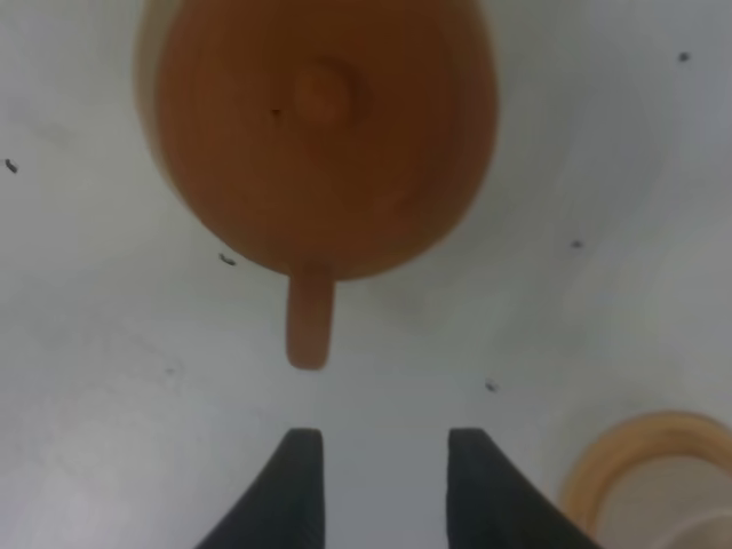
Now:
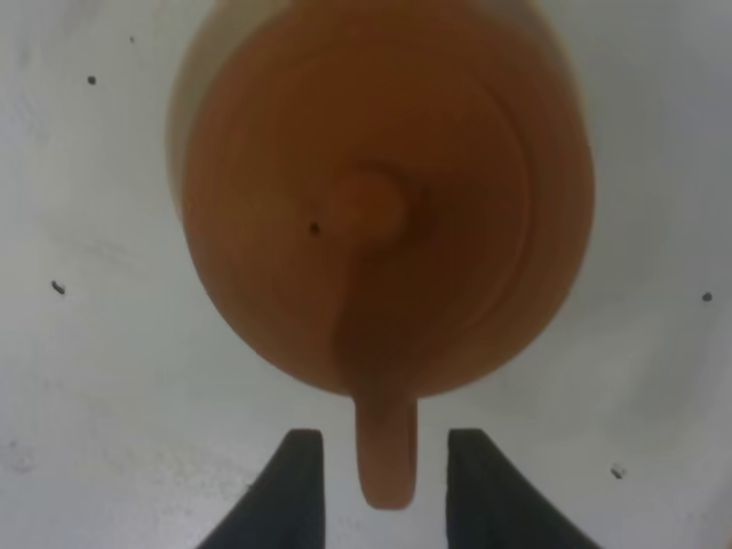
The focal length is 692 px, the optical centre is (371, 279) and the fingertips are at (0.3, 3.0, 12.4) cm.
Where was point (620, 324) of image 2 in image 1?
[506, 255]
